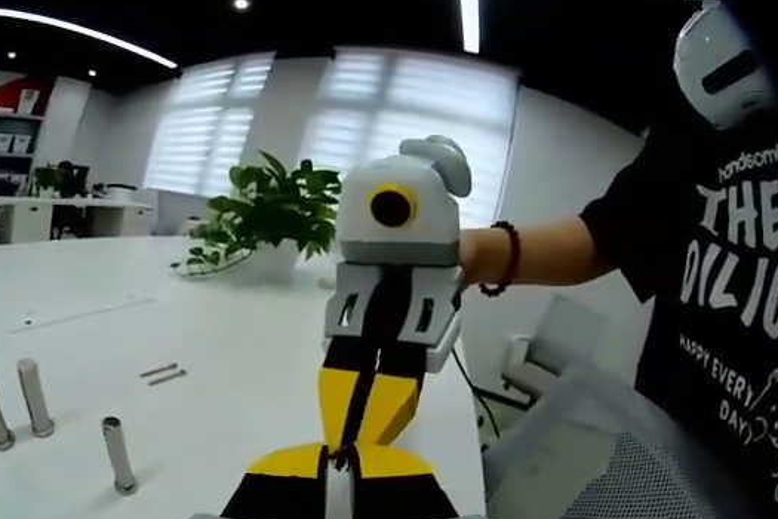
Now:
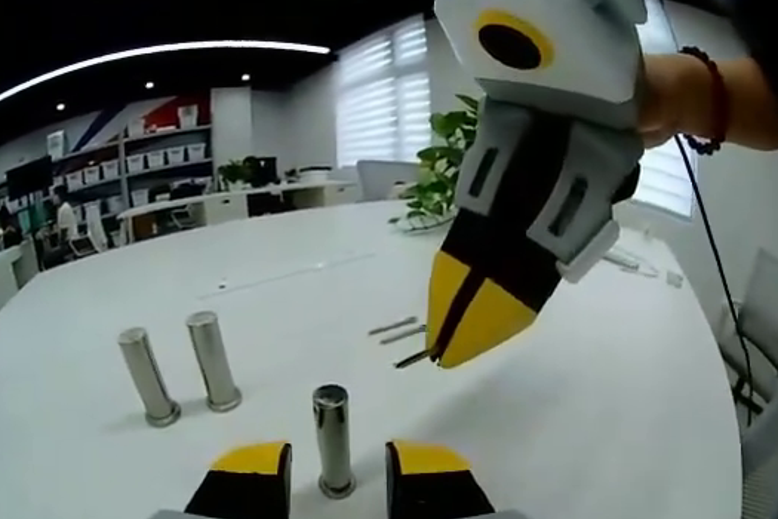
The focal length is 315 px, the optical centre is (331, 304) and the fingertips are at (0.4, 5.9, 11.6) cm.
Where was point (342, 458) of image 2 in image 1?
[126, 467]
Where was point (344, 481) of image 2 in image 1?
[130, 482]
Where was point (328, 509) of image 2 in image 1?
[123, 501]
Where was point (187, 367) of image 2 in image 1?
[15, 400]
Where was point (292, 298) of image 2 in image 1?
[84, 340]
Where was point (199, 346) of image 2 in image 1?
[25, 386]
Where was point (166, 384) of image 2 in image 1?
[3, 414]
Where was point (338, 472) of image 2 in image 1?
[125, 476]
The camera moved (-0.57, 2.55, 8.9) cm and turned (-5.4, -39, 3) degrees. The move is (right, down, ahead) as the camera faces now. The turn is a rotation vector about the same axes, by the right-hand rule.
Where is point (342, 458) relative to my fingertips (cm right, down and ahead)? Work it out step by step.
Match in image 1: (126, 467)
Lens distortion: too large to triangulate
Depth ≈ 12.5 cm
Right of the camera ≈ 0.5 cm
Down from the camera ≈ 6.7 cm
Offset = (right, down, depth) - fingertips = (0.5, 6.7, 12.5) - (0.4, 5.9, 11.6) = (0.1, 0.8, 0.9) cm
Between the fingers? maybe
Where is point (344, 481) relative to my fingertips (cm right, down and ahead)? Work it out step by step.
Match in image 1: (130, 482)
Lens distortion: too large to triangulate
Depth ≈ 13.3 cm
Right of the camera ≈ 0.6 cm
Down from the camera ≈ 8.4 cm
Offset = (right, down, depth) - fingertips = (0.6, 8.4, 13.3) - (0.4, 5.9, 11.6) = (0.2, 2.5, 1.7) cm
Between the fingers? no
